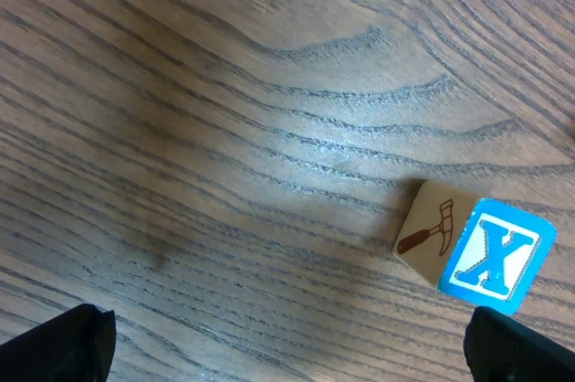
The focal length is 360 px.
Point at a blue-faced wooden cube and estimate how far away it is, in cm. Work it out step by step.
Position in the image: (476, 243)
Edges: (454, 295), (491, 199)
Size in the image = sqrt((491 - 454)^2 + (295 - 199)^2) = 103 px
True size ≈ 3.0 cm
Depth = focal length * true size / size in the image = 360 * 3.0 / 103 = 10.5 cm
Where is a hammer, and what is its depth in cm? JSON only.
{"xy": [409, 242], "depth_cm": 12.5}
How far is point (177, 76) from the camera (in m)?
0.113
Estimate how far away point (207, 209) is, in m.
0.123
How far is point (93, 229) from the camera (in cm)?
11.9
